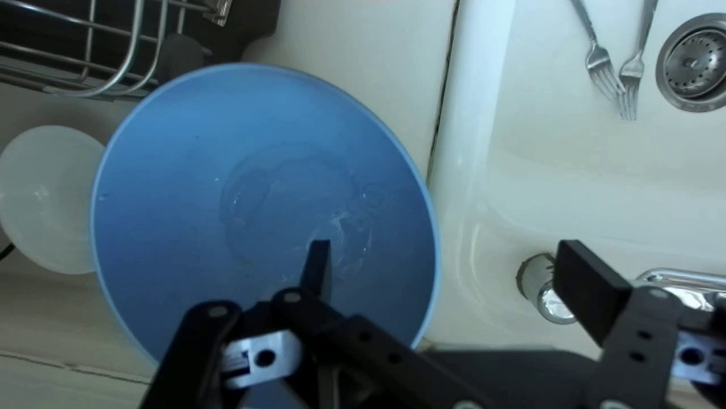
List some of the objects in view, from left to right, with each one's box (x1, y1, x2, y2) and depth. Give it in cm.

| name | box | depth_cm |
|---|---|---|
| white bowl | [0, 126, 104, 274] | 39.4 |
| metal dish rack | [0, 0, 233, 100] | 34.5 |
| white sink | [427, 0, 726, 356] | 52.6 |
| chrome faucet | [517, 253, 726, 325] | 35.7 |
| metal fork | [571, 0, 624, 101] | 50.7 |
| metal fork | [619, 0, 658, 120] | 50.7 |
| metal sink strainer | [656, 14, 726, 112] | 51.3 |

